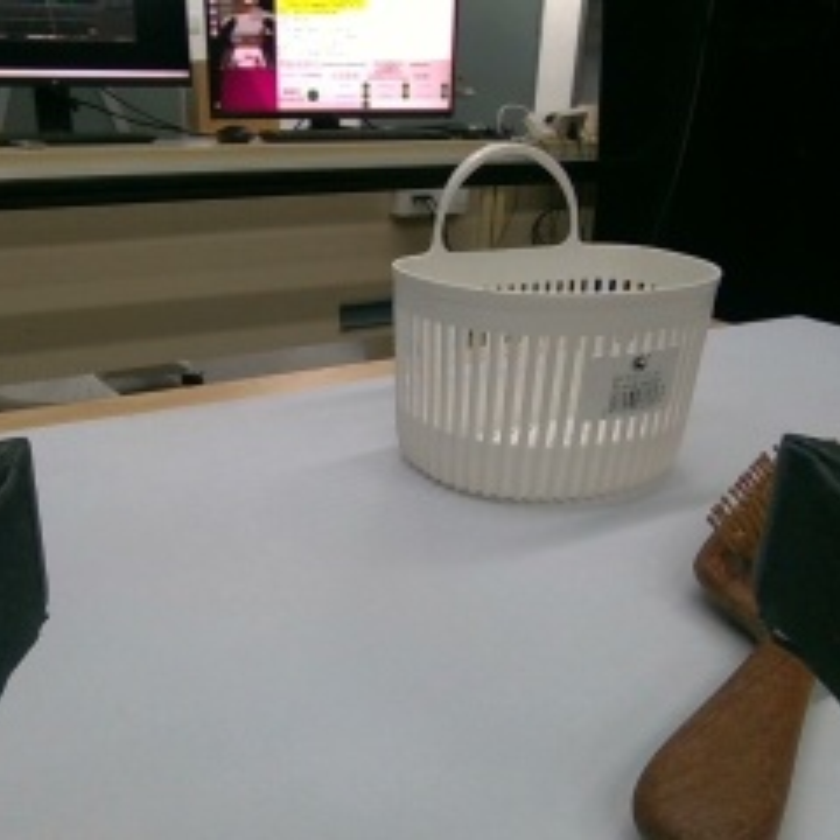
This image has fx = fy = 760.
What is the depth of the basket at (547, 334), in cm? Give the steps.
Real span ≈ 14.2 cm
Opposite edges: (397, 295), (696, 366)
Apparent span = √((696 - 397)² + (366 - 295)²) = 307 px
Depth = focal length × real span / apparent span = 760 × 14.2 / 307 = 35.2 cm
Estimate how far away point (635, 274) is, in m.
0.424
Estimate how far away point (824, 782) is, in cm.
20.6
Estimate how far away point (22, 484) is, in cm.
8.5
